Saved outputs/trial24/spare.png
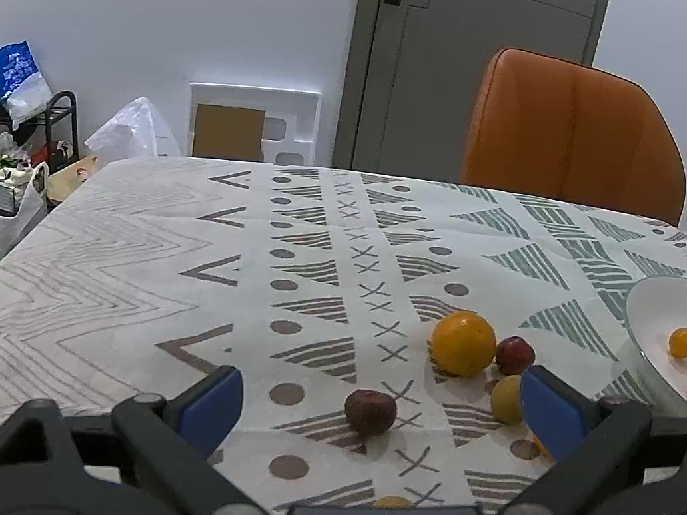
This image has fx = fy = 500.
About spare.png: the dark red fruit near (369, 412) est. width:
2.6 cm
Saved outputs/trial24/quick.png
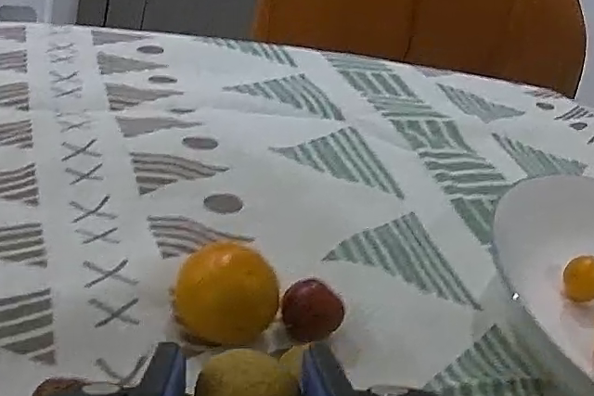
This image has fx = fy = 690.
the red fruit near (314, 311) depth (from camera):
26.6 cm
